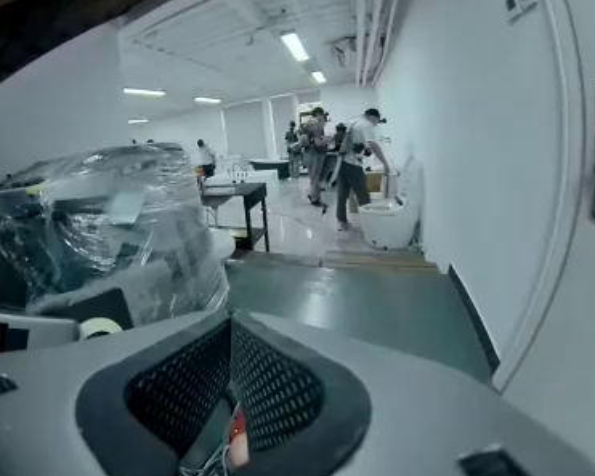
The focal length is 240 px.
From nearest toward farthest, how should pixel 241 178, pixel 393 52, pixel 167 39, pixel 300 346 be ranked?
pixel 300 346 → pixel 167 39 → pixel 393 52 → pixel 241 178

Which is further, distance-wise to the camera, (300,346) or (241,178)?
(241,178)

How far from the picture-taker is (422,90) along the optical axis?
2019 millimetres

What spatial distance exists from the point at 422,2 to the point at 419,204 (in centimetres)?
185.6

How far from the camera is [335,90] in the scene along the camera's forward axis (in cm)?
439.8

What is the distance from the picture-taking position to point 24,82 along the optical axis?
27.45 inches

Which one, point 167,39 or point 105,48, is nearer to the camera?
point 105,48

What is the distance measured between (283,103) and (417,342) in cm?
445.5

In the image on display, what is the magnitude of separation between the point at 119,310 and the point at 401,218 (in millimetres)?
2739

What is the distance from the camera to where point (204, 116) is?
12.813ft

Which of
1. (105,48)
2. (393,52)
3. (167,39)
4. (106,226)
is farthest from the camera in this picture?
(393,52)

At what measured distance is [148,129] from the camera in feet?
12.08

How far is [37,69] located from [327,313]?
8.205ft

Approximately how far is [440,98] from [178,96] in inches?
151.12

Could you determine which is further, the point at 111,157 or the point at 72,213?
the point at 111,157

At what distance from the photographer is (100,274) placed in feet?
1.65

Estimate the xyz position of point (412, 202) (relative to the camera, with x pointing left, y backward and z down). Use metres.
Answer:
(-1.222, -2.546, -0.335)

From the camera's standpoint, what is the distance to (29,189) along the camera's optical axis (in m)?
0.33

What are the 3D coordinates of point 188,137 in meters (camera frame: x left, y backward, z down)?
(2.013, -3.978, -1.899)

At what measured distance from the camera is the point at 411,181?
253.2 cm

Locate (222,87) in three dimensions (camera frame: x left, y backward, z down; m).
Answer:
(1.216, -3.558, -2.626)

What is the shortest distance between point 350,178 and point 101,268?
2944 mm

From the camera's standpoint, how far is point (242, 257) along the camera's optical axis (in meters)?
2.11
